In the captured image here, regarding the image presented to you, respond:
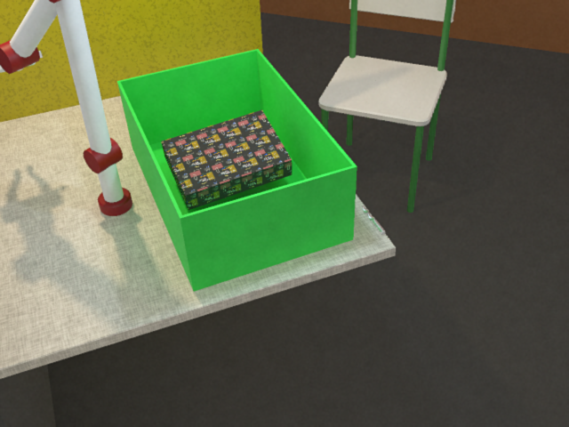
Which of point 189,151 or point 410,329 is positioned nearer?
point 189,151

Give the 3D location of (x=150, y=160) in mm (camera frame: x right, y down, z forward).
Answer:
(-311, -123, 1552)

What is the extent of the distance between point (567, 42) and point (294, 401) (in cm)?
270.6

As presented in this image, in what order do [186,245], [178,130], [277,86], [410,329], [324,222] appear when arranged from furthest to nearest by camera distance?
[410,329] → [178,130] → [277,86] → [324,222] → [186,245]

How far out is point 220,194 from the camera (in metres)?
1.635

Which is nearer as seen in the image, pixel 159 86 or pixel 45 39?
pixel 159 86

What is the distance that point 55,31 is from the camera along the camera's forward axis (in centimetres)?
193.2

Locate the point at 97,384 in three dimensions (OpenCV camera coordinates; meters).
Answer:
(-0.620, 0.567, 2.211)

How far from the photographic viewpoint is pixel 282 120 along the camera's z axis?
6.008ft

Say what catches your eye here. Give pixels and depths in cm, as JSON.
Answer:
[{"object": "box", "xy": [226, 159], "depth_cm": 165.2}]

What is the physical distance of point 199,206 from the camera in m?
1.706

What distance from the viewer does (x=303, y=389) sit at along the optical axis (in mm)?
2171

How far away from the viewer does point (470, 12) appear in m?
3.809

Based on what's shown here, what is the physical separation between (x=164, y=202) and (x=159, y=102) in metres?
0.437

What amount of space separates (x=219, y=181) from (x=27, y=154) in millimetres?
659

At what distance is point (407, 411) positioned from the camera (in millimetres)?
2097

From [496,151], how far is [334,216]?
1819 mm

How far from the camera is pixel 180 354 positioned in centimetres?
229.2
